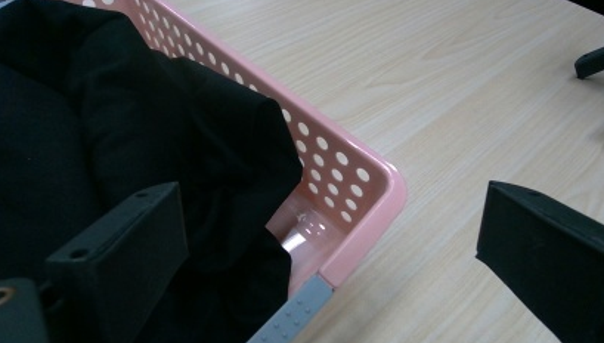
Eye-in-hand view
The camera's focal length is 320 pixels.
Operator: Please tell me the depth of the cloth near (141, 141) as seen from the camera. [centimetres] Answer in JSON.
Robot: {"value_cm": 16.1}
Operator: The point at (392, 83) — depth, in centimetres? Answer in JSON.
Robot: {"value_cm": 32.2}
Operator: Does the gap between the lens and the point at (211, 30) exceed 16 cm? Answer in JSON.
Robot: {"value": true}
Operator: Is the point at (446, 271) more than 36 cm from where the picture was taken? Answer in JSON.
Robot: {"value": false}
